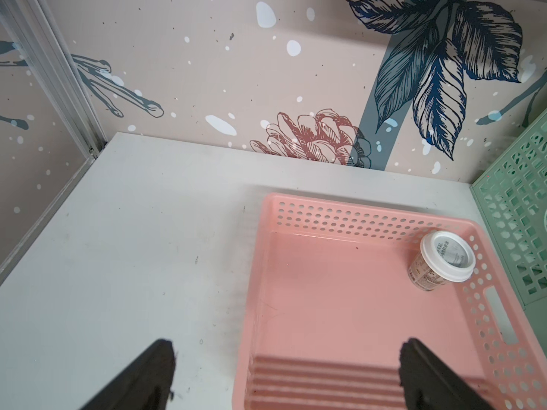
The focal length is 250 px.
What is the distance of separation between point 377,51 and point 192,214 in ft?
1.32

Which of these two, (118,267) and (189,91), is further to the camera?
(189,91)

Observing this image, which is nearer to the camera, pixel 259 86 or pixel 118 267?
pixel 118 267

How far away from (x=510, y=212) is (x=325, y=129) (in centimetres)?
36.5

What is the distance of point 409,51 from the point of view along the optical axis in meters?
0.40

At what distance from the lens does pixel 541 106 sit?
0.44 meters

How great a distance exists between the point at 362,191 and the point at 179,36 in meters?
0.42

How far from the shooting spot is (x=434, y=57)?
0.41 meters

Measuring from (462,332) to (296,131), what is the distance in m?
0.43

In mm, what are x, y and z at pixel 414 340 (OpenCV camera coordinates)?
(51, 46, 87)

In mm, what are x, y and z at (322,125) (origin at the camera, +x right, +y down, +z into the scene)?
(101, -152, 507)

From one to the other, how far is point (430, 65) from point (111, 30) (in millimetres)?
531

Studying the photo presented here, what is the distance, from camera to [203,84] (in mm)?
473

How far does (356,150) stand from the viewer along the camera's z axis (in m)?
0.54

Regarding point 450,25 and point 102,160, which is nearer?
point 450,25

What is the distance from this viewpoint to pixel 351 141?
52.4 centimetres

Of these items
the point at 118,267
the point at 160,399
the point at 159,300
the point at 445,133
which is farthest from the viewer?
the point at 445,133

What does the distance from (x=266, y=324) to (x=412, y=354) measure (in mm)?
283

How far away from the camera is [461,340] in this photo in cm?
34.7

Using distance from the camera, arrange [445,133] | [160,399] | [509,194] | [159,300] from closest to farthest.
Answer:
1. [160,399]
2. [159,300]
3. [509,194]
4. [445,133]

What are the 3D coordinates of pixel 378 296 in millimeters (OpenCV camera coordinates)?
(163, 131, 377)

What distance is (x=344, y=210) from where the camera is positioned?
38.1cm

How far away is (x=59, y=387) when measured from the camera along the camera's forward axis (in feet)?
0.97
